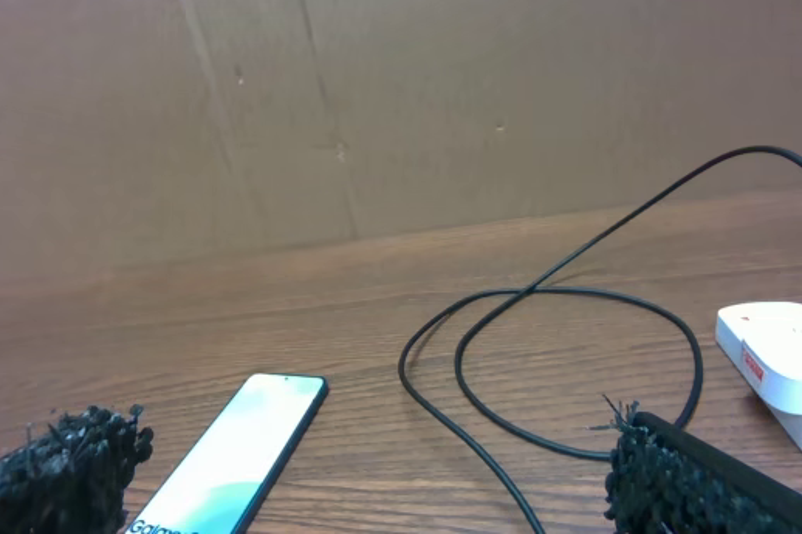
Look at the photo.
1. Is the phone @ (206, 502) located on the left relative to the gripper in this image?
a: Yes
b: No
a
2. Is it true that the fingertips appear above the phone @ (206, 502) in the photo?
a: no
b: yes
b
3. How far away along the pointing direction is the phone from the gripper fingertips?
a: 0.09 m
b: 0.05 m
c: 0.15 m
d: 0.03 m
c
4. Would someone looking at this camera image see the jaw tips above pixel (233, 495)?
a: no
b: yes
b
